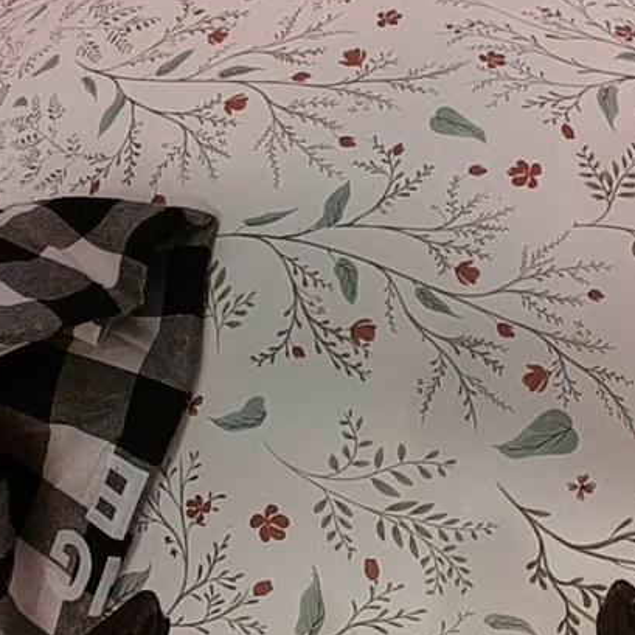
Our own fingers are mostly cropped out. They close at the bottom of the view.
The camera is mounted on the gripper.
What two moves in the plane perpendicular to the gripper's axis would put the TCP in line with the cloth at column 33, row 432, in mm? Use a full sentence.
To line the gripper up with the cloth at column 33, row 432 in its own frame, it should move 167 mm to the left and 42 mm down.
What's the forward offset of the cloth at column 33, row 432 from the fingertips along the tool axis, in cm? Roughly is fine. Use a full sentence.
The remaining forward travel before the fingers are even with the cloth at column 33, row 432 is 12 cm.
